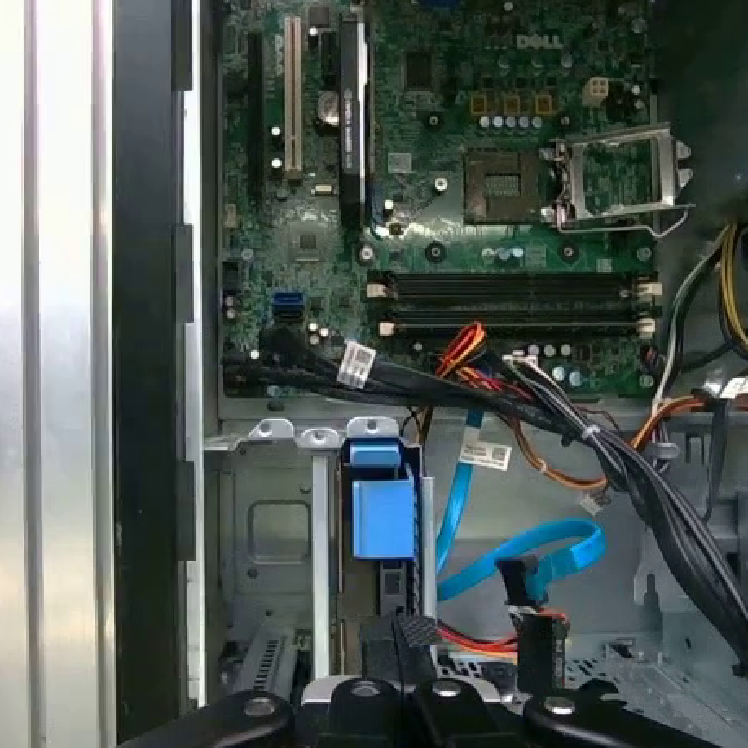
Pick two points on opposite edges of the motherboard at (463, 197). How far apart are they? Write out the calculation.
Real span ≈ 24.2 cm
Edge pixels: (224, 197), (672, 197)
Span in the image = 672 - 224 = 448 px
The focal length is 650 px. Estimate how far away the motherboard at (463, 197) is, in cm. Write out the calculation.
Distance from the camera = focal length * real span / span in the image = 650 * 24.2 / 448 = 35.1 cm
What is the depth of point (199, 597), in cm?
20.7
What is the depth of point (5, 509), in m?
0.37
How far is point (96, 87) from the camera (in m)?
0.38
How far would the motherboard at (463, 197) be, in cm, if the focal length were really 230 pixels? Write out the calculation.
Distance from the camera = focal length * real span / span in the image = 230 * 24.2 / 448 = 12.4 cm
